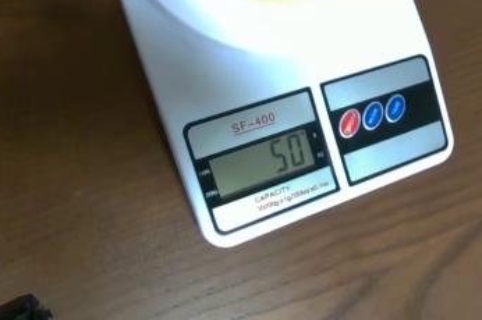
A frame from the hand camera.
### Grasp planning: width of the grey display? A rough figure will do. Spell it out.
two centimetres

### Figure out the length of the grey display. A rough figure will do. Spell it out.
five centimetres

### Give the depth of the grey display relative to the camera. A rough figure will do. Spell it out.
twenty-two centimetres

